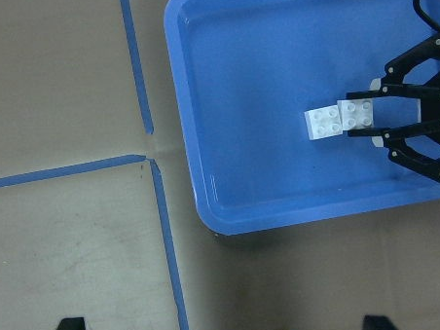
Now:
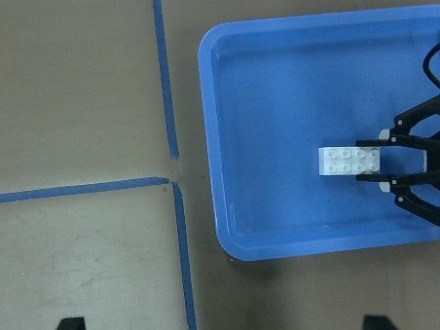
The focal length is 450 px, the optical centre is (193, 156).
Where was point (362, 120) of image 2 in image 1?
[346, 78]
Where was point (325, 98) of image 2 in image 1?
[305, 58]
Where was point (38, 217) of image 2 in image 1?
[15, 204]
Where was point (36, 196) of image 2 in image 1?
[11, 182]
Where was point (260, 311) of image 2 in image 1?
[250, 286]
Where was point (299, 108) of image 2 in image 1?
[277, 71]
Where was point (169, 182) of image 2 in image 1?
[146, 159]
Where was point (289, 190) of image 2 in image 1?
[272, 158]
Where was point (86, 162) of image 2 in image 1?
[58, 144]
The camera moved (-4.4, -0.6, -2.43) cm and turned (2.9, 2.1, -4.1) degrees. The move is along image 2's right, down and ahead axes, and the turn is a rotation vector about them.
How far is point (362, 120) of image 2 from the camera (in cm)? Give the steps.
Same point in image 1: (346, 78)
Lens distortion: small
Corrected for the turn = (346, 78) rotated by (-2.9, -2.1, 4.1) degrees = (331, 112)
Shift in x = 331 - 362 = -31 px
Pixels from centre = 331 - 193 = 138 px
Depth = (focal length * move right - pixels from centre * move ahead) / shift = (450 * (-4.4) - 138 * (-2.43)) / (-31) = (-1980 - (-335.34)) / (-31) = -1644.66 / (-31) = 53.1 cm
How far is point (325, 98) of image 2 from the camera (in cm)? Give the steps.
Same point in image 1: (305, 58)
Lens distortion: small
Corrected for the turn = (305, 58) rotated by (-2.9, -2.1, 4.1) degrees = (292, 90)
Shift in x = 292 - 325 = -33 px
Pixels from centre = 292 - 193 = 99 px
Depth = (focal length * move right - pixels from centre * move ahead) / shift = (450 * (-4.4) - 99 * (-2.43)) / (-33) = (-1980 - (-240.57)) / (-33) = -1739.43 / (-33) = 52.7 cm
